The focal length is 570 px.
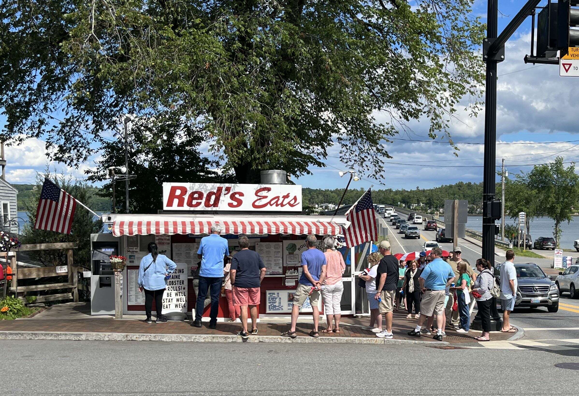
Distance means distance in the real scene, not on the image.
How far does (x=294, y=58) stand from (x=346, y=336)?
9.61 meters

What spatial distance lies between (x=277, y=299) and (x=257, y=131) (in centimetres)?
488

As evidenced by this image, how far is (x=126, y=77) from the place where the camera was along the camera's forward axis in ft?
46.3

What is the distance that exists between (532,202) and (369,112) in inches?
1867

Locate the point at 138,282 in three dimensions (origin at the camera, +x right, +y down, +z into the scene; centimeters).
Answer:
(-321, 178, 1201)

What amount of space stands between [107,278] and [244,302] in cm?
429

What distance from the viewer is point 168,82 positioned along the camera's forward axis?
14.4 m

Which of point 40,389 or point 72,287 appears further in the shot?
point 72,287

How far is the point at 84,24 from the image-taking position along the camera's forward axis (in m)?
13.5

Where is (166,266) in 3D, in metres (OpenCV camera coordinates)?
(-2.44, 1.35, 11.27)

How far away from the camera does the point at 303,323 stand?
11.8 meters

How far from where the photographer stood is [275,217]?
12273 millimetres

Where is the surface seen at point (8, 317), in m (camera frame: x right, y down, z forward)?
(-5.83, 2.47, 11.73)

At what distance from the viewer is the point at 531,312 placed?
18.0m

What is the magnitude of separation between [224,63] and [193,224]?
565 cm

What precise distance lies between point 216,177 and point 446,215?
9436 millimetres

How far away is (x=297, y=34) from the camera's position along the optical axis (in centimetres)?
1688

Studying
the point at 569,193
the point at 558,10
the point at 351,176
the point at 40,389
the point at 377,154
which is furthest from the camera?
the point at 569,193

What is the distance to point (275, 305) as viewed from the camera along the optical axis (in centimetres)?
1248

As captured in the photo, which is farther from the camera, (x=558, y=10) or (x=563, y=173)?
(x=563, y=173)

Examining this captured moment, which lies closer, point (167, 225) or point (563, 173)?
point (167, 225)

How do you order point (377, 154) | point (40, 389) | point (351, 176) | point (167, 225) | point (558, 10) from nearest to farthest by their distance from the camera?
point (40, 389) < point (558, 10) < point (167, 225) < point (351, 176) < point (377, 154)

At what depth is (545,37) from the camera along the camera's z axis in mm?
9188
